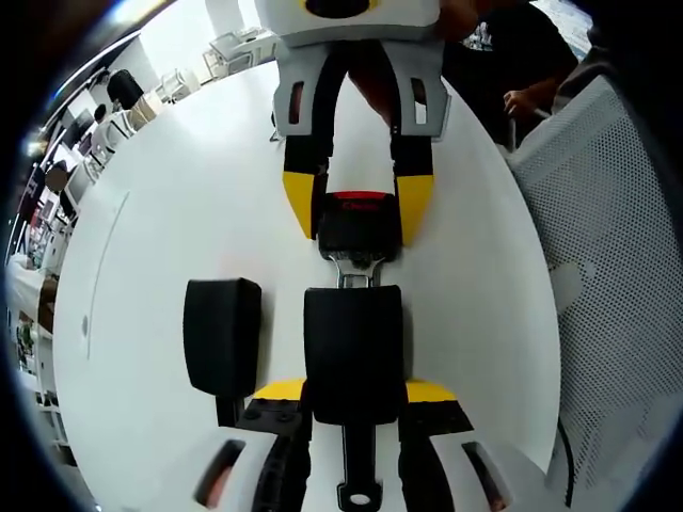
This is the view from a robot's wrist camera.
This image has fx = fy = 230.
Input: Now find how far the spot at pixel (395,110) is from the spot at pixel (486,229). Report lengths in metres. Roughly is fine. Number only.
Output: 0.11
Input: What's nearer the camera in this picture, the spot at pixel (232,235) or the spot at pixel (346,194)?
Output: spot at pixel (346,194)
Input: What distance is the spot at pixel (486,229) from the camera at in metres? Roughly is fine. Number only.
Output: 0.15
Input: Distance from the spot at pixel (437,107) to the spot at pixel (346,194) in metres? Roughly is fine. Number only.
Output: 0.08
